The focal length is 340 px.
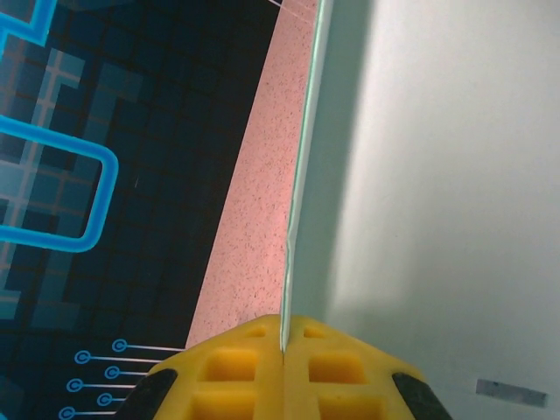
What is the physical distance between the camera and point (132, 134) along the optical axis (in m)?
0.418

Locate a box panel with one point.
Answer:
(437, 175)

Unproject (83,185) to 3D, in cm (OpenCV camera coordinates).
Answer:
(-23.4, -2.8, 40.2)

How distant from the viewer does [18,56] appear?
1.191 ft

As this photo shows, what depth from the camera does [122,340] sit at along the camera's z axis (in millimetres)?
440

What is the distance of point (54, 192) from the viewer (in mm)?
391

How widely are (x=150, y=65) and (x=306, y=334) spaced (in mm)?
429

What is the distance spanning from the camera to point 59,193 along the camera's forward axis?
0.393 meters

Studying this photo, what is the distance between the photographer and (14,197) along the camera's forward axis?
14.80 inches

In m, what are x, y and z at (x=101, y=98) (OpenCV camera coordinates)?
(-0.211, -0.131, 0.400)

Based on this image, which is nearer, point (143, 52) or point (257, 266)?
point (257, 266)

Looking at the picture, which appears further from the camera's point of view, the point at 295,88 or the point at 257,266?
the point at 295,88

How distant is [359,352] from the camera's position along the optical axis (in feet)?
0.230

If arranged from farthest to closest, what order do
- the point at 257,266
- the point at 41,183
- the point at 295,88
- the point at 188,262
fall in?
the point at 188,262 > the point at 41,183 > the point at 295,88 > the point at 257,266

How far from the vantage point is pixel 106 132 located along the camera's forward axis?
0.405 m

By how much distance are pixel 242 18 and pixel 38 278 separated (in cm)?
41.4

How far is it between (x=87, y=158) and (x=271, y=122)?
0.222 metres

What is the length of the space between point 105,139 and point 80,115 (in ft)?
0.120
